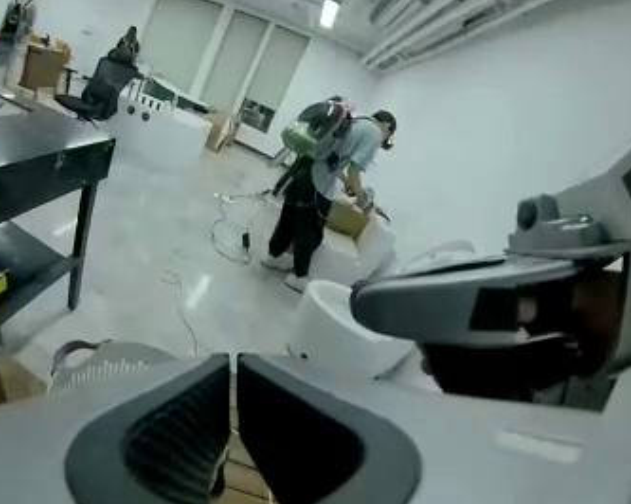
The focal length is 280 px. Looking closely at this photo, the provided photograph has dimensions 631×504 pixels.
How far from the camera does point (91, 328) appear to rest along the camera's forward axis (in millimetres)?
1012

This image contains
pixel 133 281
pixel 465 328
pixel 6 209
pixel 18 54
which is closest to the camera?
pixel 465 328

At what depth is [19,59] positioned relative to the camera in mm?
1804

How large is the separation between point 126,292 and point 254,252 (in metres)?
1.186

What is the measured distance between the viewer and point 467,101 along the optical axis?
6.944 ft

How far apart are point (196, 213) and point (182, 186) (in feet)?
1.708

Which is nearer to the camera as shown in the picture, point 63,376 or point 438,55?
point 63,376

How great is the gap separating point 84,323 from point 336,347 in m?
1.224

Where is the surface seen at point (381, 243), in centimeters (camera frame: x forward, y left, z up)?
(218.4, -49.4, 5.9)

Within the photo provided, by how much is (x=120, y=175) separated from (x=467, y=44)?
3.558 meters

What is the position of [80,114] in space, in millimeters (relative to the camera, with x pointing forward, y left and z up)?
(1922, 2189, 1311)

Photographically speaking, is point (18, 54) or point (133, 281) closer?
point (133, 281)

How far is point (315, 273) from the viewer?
2263 millimetres

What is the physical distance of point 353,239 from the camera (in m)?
2.511

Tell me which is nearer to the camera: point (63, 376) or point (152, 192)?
point (63, 376)

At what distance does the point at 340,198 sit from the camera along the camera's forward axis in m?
2.496

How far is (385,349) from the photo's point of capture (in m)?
1.478

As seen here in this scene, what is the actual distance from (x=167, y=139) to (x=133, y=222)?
1.420 metres

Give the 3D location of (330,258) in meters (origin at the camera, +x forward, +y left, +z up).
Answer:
(2.213, -0.115, -0.051)

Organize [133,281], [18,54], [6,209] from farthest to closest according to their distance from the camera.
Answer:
[18,54] → [133,281] → [6,209]

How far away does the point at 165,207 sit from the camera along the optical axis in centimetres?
218.6

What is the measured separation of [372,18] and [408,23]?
718mm

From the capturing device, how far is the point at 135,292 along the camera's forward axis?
1.332 metres
